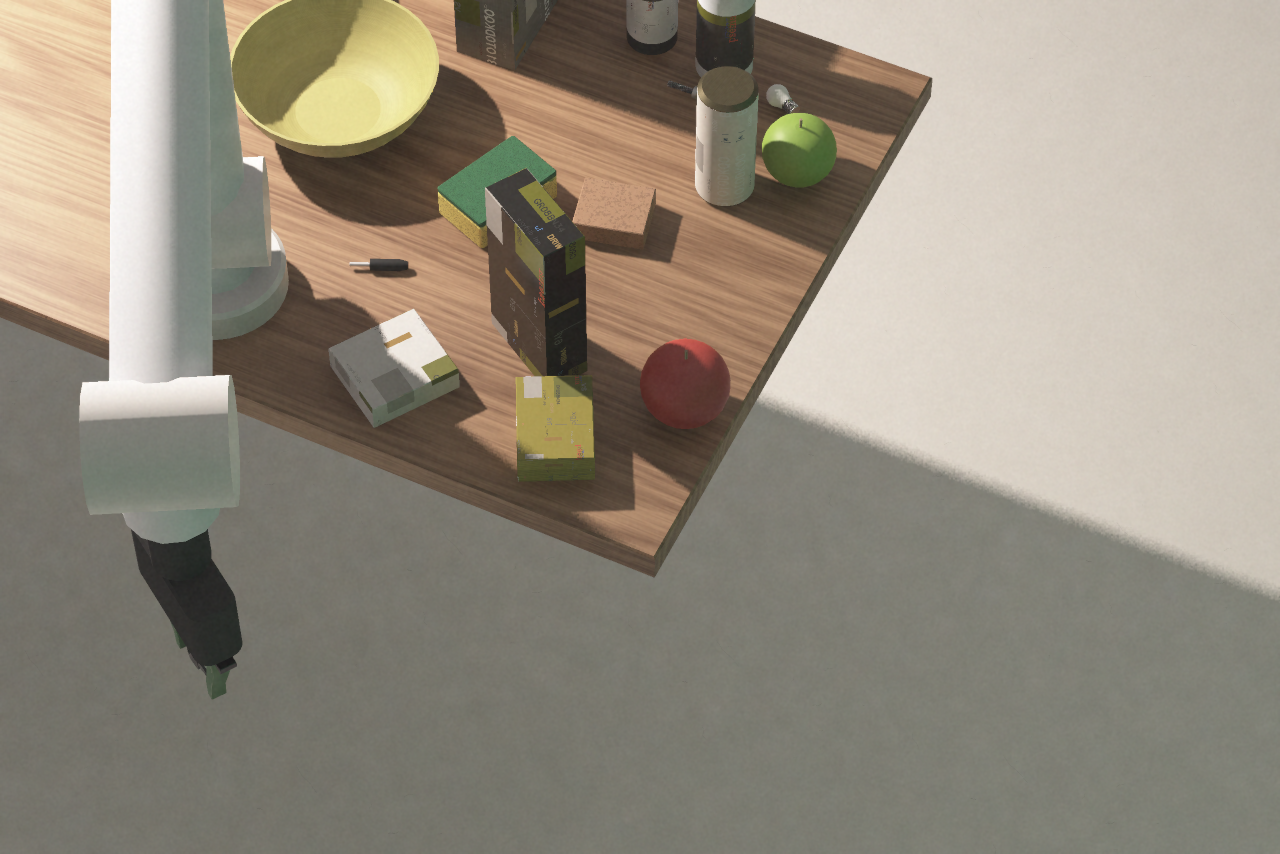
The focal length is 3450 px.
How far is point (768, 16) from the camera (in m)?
4.273
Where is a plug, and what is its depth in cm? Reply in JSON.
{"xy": [383, 264], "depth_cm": 302.1}
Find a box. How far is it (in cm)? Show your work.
Location: (555, 428)
Opposite edges: (516, 429), (593, 427)
Apparent span = sqrt((593 - 516)**2 + (429 - 427)**2) = 77 px
Actual span ~ 6.4 cm
Distance = focal length * actual span / apparent span = 3450 * 6.4 / 77 = 286.8 cm
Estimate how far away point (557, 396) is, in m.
2.908
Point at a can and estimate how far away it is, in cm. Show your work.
Location: (726, 136)
Opposite edges: (696, 135), (756, 137)
Apparent span = sqrt((756 - 696)**2 + (137 - 135)**2) = 60 px
Actual span ~ 5.2 cm
Distance = focal length * actual span / apparent span = 3450 * 5.2 / 60 = 299.0 cm
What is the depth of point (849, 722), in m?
3.665
